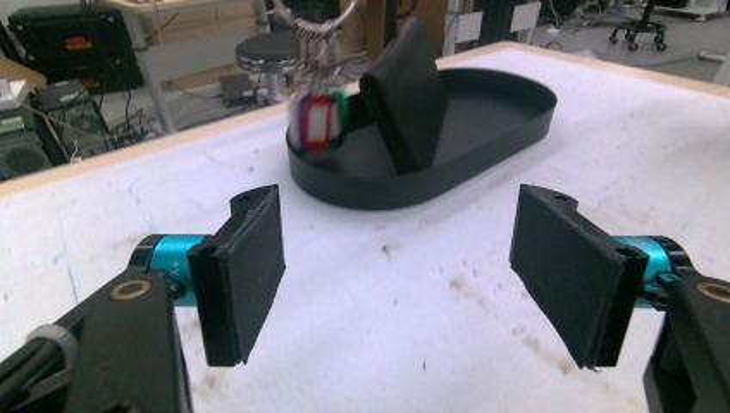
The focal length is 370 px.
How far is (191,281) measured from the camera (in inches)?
2.80

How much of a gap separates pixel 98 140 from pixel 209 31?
27.07 inches

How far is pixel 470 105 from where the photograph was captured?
44.1cm

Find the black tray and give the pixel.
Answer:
(507, 121)

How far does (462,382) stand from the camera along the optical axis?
173 mm

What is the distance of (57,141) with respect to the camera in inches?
49.34

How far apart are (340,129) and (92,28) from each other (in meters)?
2.488

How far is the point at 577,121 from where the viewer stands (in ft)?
1.331

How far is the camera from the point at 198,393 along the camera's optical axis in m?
0.172

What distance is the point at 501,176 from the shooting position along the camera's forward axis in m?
0.316

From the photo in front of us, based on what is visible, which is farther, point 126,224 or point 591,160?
point 591,160

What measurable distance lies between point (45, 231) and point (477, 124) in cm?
39.3

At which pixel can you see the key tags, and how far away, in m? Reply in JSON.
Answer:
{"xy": [317, 121], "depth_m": 0.304}

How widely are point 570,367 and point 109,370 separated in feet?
0.640

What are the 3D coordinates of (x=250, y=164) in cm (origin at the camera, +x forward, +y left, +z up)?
(34.2, 10.4, 3.7)

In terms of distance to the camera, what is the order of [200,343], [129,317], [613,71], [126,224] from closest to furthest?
1. [129,317]
2. [200,343]
3. [126,224]
4. [613,71]

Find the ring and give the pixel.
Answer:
(322,19)

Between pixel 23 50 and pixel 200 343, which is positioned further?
pixel 23 50

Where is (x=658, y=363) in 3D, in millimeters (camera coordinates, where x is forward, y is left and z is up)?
(69, -55, -30)

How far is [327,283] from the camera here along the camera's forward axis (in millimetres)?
225
